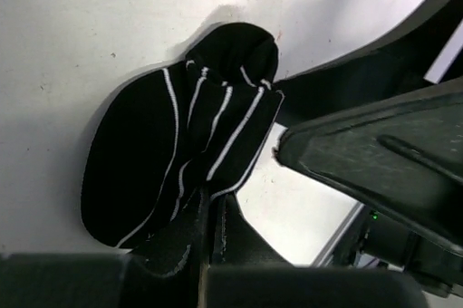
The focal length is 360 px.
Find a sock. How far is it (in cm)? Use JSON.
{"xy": [188, 127], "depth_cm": 13.9}
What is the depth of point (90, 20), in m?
0.104
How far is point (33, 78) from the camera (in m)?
0.096
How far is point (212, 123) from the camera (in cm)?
13.6
